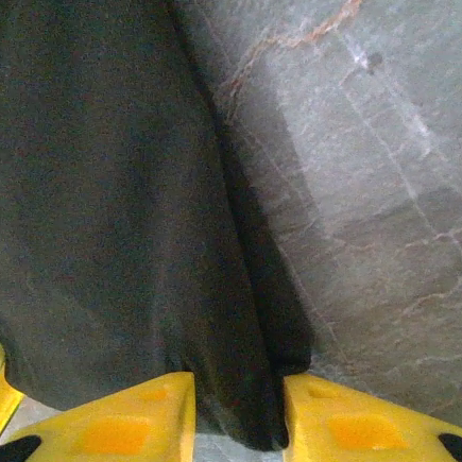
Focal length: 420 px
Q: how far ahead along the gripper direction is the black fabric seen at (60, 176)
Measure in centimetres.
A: about 3.8 cm
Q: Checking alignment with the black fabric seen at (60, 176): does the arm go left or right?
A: left
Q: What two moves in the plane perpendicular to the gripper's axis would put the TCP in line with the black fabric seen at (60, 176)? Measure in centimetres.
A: 4.8 cm left, then 3.8 cm up
